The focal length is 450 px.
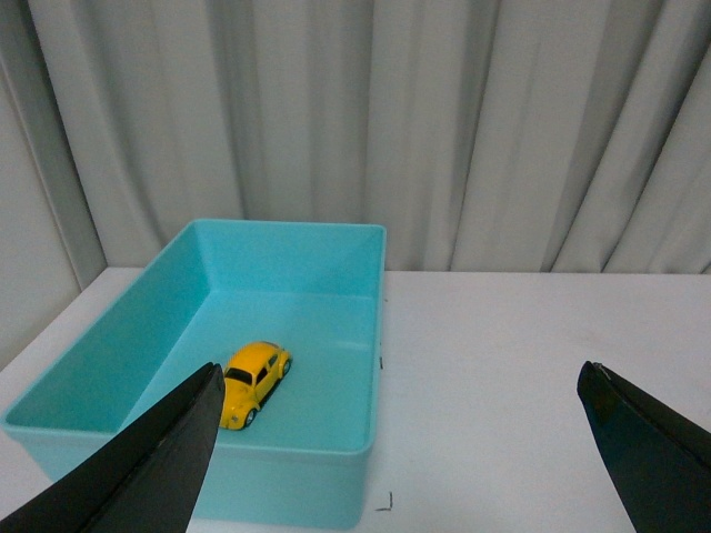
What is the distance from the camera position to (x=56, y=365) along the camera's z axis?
31.6 cm

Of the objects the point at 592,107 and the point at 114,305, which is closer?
the point at 114,305

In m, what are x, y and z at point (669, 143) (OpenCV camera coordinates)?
(0.368, -0.151, 0.514)

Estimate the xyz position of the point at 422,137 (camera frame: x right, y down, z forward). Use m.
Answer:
(0.079, -0.158, 0.516)

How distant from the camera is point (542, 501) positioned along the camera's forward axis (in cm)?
34.7

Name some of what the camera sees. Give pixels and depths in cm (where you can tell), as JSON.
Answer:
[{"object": "bin", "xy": [333, 239]}, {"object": "toy", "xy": [254, 381], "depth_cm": 38.3}]

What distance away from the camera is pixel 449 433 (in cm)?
40.1

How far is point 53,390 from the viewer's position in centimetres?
31.2

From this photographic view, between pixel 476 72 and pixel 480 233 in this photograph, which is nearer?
pixel 476 72

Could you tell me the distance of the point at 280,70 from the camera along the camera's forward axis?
48.4 centimetres

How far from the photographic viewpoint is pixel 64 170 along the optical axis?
0.542 m

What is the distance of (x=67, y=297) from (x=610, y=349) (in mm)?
674

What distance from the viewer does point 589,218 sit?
578 millimetres

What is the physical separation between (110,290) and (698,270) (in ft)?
2.712

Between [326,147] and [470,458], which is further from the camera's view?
[326,147]

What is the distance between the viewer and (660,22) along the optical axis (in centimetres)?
45.2

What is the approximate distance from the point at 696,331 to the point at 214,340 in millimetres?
582

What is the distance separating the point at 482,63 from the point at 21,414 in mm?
516
